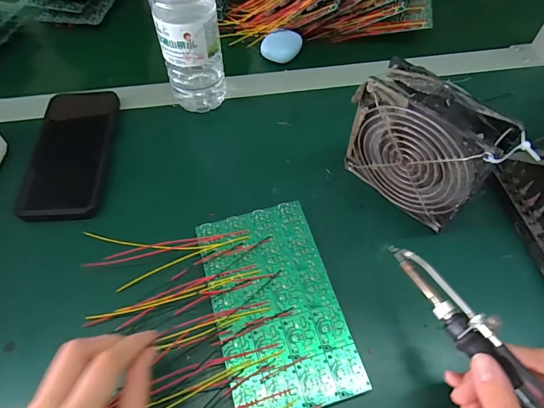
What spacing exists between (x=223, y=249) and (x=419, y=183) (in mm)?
187

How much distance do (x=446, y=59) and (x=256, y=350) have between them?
0.501 meters

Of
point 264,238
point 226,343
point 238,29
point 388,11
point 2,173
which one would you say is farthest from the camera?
point 238,29

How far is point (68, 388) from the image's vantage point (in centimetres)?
22.4

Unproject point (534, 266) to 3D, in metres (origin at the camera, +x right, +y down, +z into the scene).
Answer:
(0.240, 0.058, 0.350)

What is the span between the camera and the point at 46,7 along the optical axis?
21.69 inches

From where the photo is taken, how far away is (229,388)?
29.2cm

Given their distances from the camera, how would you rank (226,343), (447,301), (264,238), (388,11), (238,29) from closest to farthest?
(447,301)
(226,343)
(264,238)
(388,11)
(238,29)

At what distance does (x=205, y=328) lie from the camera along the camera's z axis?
1.023ft

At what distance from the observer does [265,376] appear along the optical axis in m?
0.295

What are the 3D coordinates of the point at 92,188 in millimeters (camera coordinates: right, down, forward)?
(-181, -15, 387)

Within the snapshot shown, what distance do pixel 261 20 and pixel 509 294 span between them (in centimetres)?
45.9

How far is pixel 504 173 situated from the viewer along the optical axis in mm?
381

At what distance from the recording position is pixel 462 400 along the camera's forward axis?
254 millimetres

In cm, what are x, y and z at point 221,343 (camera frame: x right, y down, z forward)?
(-4.0, 11.2, 30.7)

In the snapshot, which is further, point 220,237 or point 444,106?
point 220,237

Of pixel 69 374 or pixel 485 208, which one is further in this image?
pixel 485 208

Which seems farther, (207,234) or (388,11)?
(388,11)

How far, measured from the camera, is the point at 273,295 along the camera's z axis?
1.075 ft

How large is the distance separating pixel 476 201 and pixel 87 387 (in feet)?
1.220

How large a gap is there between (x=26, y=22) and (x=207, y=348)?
53.6 centimetres

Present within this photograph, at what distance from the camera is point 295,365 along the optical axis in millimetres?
299

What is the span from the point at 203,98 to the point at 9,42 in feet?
1.047
